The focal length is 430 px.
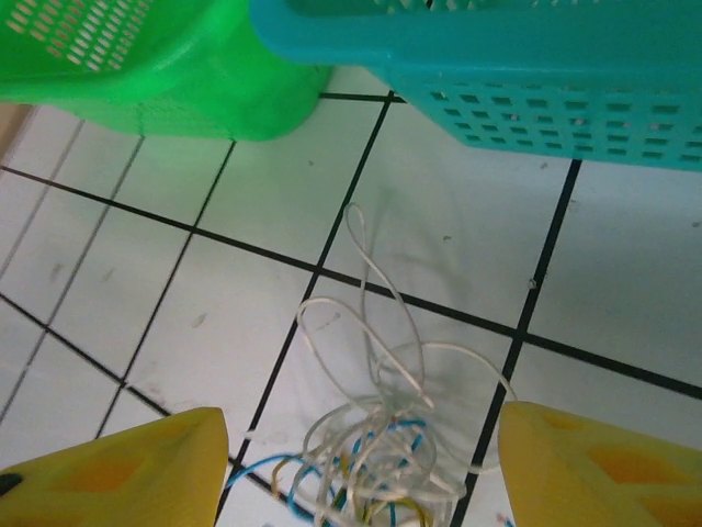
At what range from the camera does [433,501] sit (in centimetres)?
15.8

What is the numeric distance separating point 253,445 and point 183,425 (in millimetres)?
133

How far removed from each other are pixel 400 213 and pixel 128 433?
6.06 inches

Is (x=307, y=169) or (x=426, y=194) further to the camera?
(x=307, y=169)

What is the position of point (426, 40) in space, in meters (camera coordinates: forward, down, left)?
(0.095, -0.050, -0.017)

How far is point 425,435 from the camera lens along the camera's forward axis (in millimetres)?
167

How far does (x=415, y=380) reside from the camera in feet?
0.579

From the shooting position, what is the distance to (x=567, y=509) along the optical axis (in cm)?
6.3

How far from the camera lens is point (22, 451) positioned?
0.904 ft

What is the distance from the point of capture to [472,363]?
0.171 m

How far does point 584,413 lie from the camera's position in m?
0.149

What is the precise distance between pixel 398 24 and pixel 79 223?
1.052ft

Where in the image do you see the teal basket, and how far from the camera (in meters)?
[527,56], 0.083 meters

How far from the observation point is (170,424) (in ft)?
0.269

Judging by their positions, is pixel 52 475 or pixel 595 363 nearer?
pixel 52 475

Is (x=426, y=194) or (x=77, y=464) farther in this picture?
(x=426, y=194)

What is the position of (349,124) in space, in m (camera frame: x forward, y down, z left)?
(0.239, -0.079, 0.001)

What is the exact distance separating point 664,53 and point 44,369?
359 millimetres
